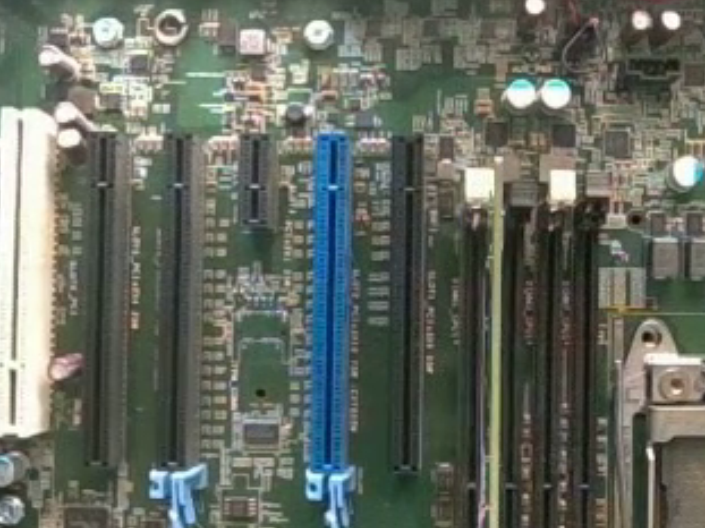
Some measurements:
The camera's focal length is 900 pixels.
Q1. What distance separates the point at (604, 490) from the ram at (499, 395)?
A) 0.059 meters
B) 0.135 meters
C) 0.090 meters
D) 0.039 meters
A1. D

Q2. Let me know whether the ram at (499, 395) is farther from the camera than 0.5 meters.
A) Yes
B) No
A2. B

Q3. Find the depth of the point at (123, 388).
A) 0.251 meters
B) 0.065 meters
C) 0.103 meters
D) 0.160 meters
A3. A

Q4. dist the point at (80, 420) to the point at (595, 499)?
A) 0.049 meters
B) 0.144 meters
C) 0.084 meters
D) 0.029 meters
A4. B

